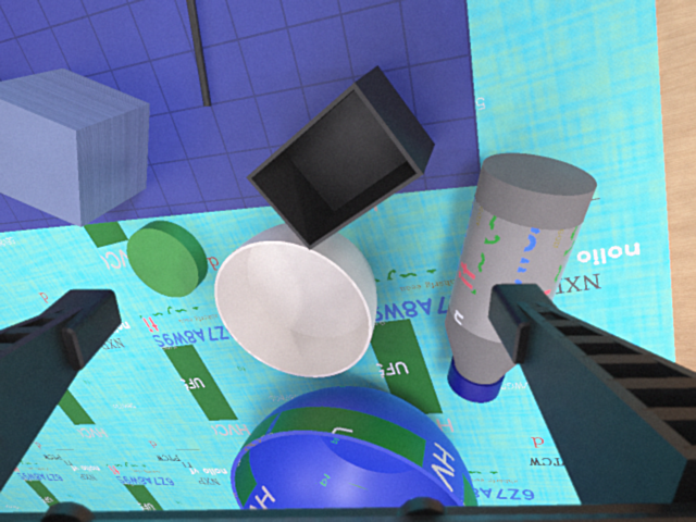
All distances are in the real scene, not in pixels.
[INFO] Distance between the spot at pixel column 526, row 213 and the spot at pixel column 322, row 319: 157mm
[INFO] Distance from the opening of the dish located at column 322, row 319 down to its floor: 31mm
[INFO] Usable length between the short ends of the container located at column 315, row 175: 65mm
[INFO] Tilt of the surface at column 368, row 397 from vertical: 28°
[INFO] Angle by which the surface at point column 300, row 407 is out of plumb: 12°
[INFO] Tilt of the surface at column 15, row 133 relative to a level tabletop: 0°
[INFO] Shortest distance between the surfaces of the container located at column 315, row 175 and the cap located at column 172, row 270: 91mm
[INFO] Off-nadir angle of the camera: 35°
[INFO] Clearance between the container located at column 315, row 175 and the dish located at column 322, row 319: 5mm
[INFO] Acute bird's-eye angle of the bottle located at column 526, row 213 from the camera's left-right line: 86°
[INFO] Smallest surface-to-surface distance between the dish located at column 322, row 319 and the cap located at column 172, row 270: 26mm
